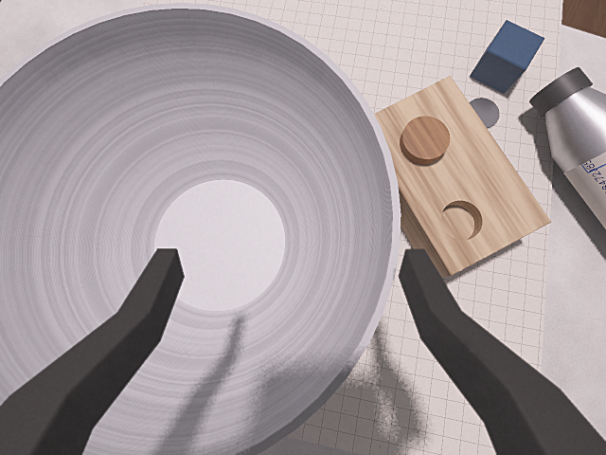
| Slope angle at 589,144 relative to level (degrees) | 53° |
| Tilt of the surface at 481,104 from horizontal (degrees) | 0° |
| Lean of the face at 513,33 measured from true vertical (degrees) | 90° |
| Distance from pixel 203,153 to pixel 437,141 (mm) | 146 mm |
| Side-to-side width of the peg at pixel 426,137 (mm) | 27 mm |
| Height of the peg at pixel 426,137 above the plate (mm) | 8 mm |
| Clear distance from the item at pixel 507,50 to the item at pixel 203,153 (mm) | 130 mm |
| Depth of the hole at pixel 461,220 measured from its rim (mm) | 10 mm |
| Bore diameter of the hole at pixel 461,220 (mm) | 23 mm |
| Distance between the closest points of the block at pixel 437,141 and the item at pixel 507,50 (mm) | 36 mm |
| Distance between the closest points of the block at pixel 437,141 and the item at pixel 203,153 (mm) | 34 mm |
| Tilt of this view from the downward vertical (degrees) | 11° |
